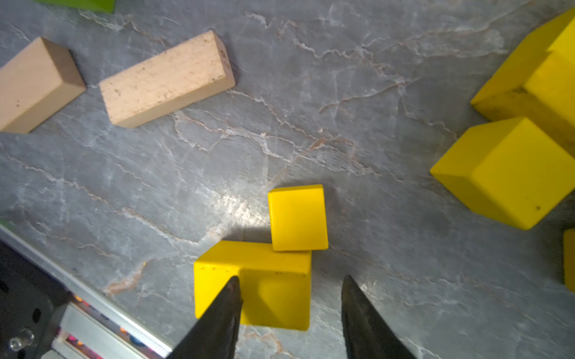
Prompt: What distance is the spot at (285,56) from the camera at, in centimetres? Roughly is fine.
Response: 12

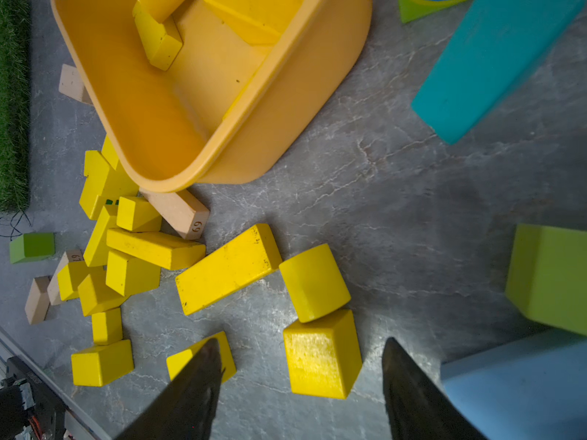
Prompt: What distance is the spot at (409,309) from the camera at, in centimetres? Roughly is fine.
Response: 13

